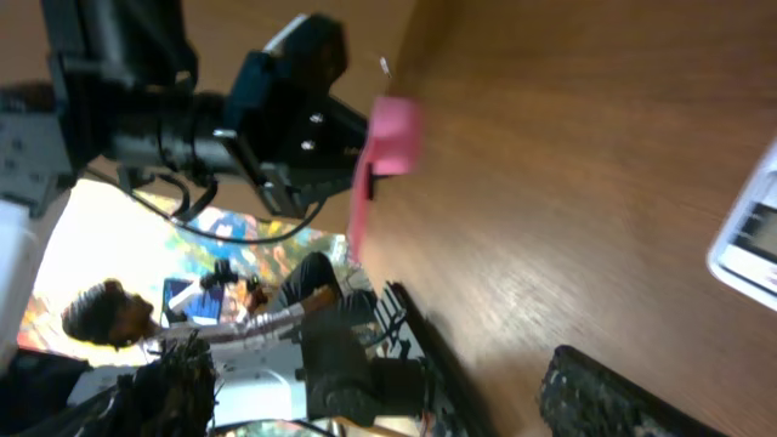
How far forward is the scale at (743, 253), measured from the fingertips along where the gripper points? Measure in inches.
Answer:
4.3 in.
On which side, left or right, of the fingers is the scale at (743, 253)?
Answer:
Right.
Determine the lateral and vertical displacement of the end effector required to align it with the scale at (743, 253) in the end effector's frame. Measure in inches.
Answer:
7.4 in to the right and 1.2 in down.
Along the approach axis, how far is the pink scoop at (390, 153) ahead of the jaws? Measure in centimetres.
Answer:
14.5 cm.
